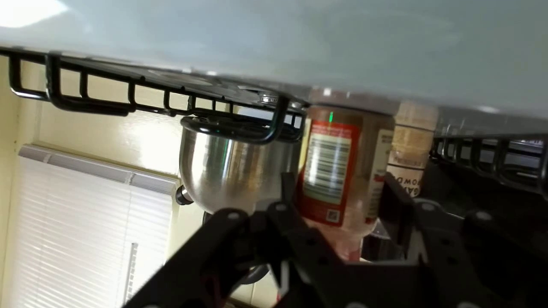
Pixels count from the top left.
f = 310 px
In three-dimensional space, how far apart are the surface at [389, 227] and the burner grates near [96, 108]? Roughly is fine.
Around 18 centimetres.
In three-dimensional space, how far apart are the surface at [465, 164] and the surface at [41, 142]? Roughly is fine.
Around 141 centimetres.
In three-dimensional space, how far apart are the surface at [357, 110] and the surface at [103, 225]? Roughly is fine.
Around 114 centimetres.
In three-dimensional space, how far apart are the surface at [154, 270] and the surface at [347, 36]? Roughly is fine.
Around 107 centimetres.
